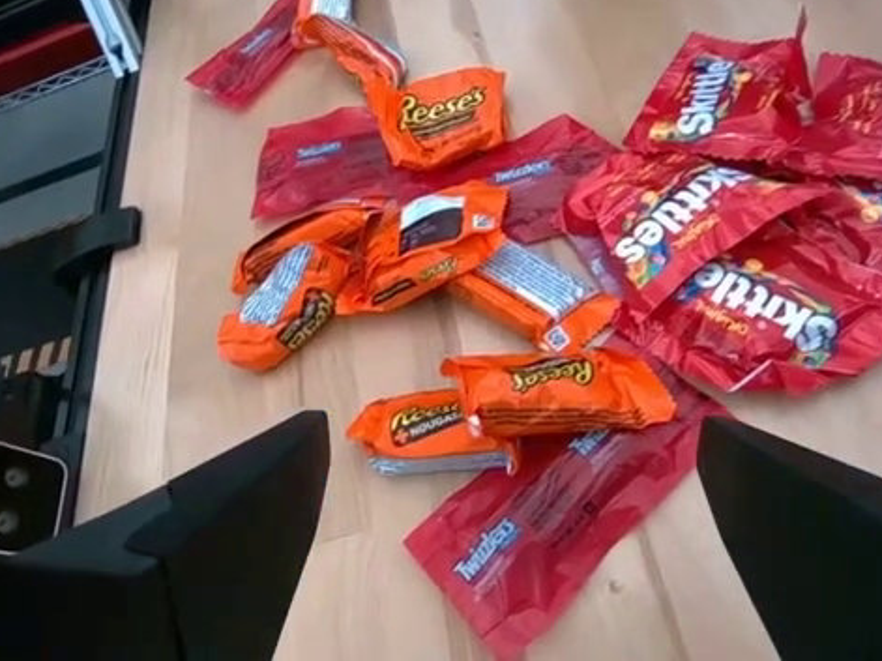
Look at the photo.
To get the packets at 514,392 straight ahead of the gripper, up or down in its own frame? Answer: down
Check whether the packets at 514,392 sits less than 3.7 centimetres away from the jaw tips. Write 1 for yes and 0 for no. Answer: 0
